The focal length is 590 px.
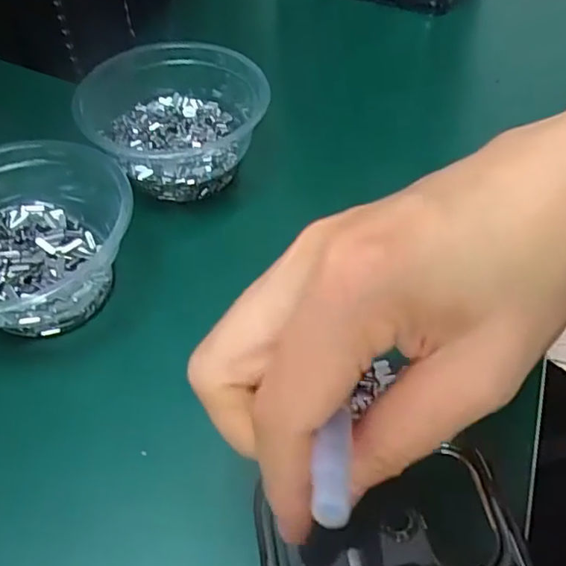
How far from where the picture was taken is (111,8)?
45.2 cm

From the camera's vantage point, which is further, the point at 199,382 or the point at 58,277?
the point at 58,277

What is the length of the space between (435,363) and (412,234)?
36 millimetres

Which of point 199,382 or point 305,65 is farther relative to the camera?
point 305,65

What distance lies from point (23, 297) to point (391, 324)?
0.220 m

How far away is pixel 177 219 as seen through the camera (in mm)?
366

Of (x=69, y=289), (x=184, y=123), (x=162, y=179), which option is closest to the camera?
(x=69, y=289)

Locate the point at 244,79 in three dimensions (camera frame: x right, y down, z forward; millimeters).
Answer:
(-25, -130, 376)

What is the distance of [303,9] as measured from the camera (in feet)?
1.810

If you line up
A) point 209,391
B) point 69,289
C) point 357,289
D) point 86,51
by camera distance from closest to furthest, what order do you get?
point 357,289
point 209,391
point 69,289
point 86,51

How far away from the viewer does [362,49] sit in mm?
580

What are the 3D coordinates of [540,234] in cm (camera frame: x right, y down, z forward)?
(6.7, -1.3, 15.4)

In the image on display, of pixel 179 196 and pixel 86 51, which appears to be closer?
pixel 179 196

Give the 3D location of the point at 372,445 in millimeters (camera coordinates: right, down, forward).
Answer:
(25, 45, 165)

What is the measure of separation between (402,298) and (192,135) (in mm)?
266

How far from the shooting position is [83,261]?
32.1 cm

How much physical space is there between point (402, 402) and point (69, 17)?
37.9 cm

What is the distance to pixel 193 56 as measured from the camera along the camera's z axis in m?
0.377

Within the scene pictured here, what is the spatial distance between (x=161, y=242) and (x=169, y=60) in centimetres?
12.2

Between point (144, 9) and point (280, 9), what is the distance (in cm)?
14.4

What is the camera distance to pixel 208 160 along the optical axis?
35.3 centimetres

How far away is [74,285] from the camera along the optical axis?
310 millimetres

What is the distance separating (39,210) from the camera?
330 mm
